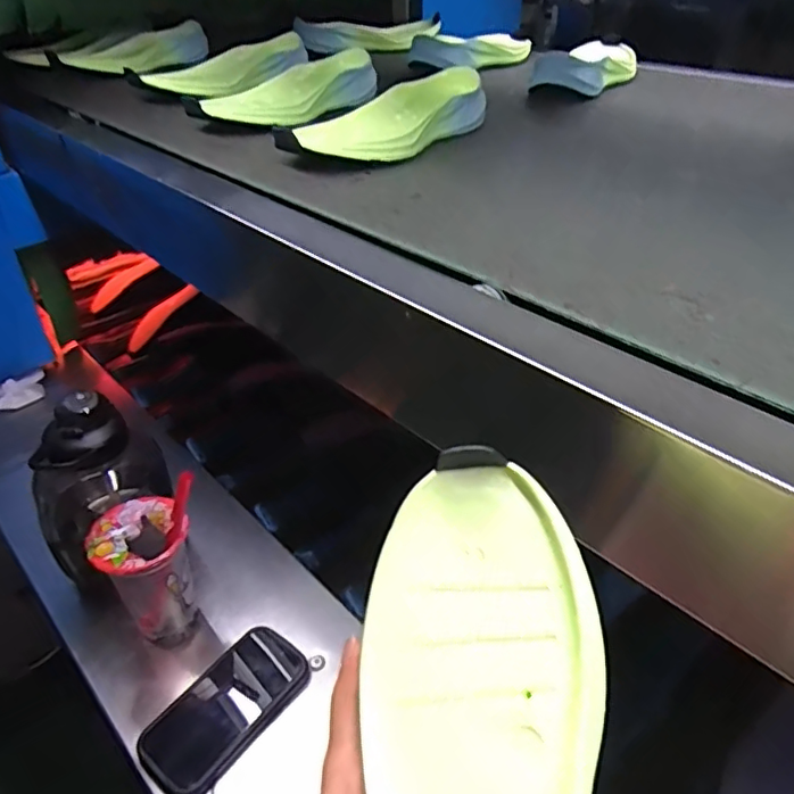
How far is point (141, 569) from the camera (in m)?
0.584
